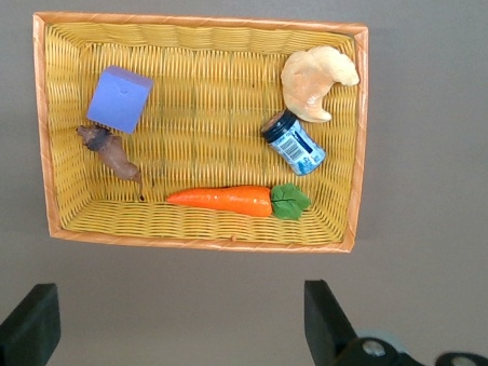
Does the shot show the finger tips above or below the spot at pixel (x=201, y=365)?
Above.

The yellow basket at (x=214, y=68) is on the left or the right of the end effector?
Right.

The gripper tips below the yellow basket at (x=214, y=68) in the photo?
Yes.

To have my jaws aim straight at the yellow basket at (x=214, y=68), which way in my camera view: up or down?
Up.

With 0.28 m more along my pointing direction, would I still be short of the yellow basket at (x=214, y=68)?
Yes.

